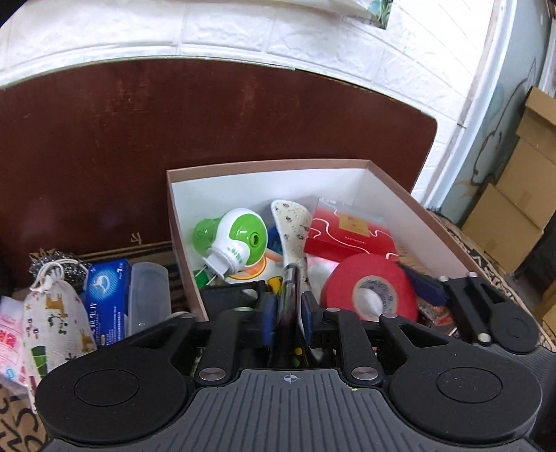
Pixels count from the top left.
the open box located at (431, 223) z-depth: 31.6cm
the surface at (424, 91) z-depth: 42.7cm
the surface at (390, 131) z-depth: 39.2cm
